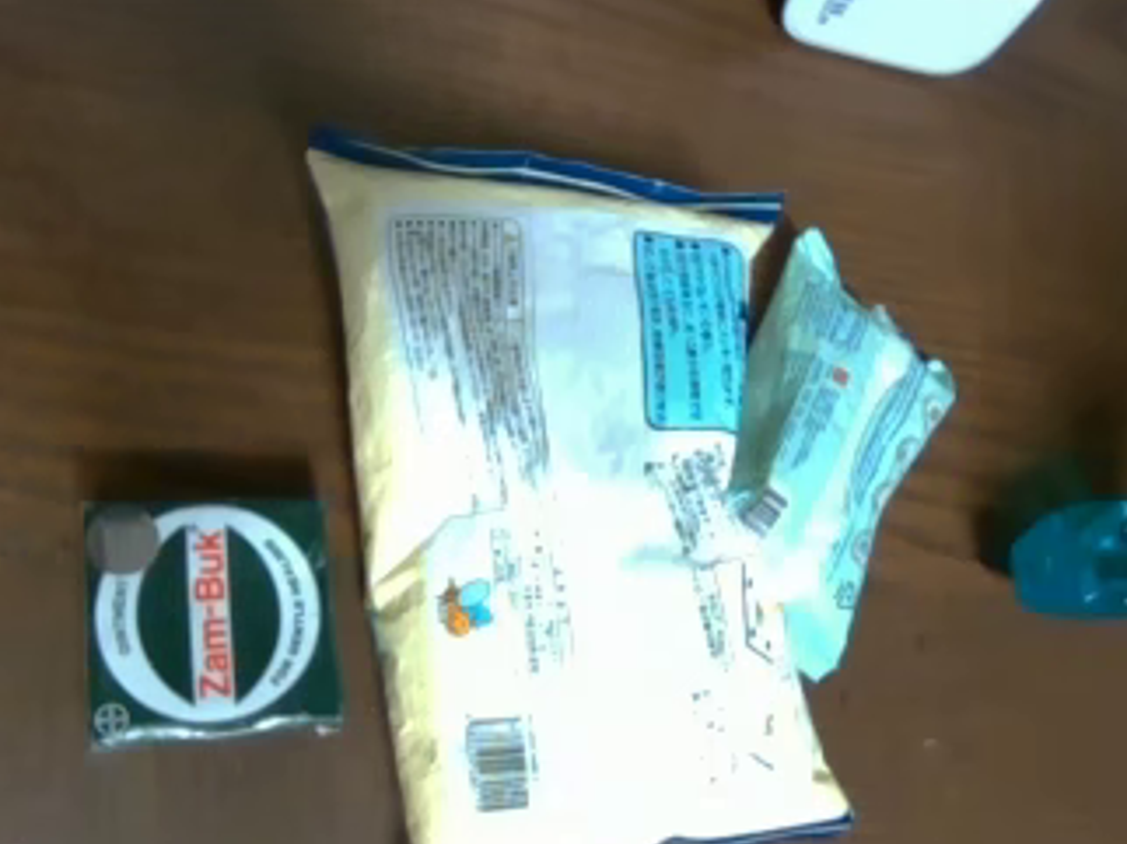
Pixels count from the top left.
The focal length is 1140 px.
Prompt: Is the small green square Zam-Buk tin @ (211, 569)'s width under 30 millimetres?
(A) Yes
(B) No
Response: B

